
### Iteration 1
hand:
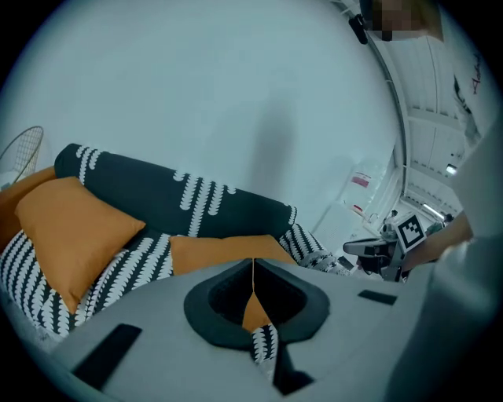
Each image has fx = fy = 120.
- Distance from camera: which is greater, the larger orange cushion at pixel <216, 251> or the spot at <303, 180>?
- the spot at <303, 180>
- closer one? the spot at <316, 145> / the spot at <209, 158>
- the spot at <209, 158>
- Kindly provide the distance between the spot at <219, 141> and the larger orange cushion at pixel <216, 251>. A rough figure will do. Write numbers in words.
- four hundred eighty-seven millimetres

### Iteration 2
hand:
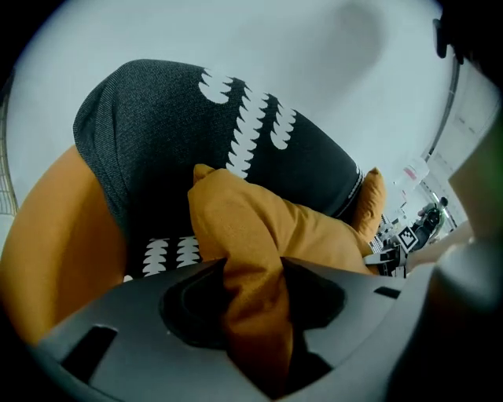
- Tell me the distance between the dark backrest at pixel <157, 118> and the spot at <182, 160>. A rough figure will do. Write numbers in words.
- sixty-eight millimetres
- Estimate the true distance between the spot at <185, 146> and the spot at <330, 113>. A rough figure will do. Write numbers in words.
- three hundred thirty-eight millimetres
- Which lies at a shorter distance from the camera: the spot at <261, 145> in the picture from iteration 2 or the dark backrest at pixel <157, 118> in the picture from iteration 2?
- the dark backrest at pixel <157, 118> in the picture from iteration 2
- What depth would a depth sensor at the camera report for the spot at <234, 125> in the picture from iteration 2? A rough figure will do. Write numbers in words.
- one hundred sixty-one millimetres
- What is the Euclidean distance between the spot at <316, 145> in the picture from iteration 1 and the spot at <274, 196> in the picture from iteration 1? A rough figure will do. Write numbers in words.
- four hundred fifty-nine millimetres
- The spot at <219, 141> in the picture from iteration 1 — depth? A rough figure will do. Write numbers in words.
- five hundred twenty-four millimetres
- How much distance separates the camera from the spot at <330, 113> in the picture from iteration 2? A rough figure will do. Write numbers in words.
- two hundred thirty-two millimetres
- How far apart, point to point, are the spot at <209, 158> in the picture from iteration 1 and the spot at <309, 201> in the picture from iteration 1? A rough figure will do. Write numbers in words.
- seven hundred seventy-eight millimetres
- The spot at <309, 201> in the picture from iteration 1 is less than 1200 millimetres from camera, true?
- yes
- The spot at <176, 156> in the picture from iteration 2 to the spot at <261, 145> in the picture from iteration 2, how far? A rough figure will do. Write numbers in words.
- one hundred thirty-eight millimetres
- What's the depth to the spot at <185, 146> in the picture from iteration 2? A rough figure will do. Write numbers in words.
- one hundred forty-seven millimetres
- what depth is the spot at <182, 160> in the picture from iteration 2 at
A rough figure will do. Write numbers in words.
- one hundred fifty-four millimetres
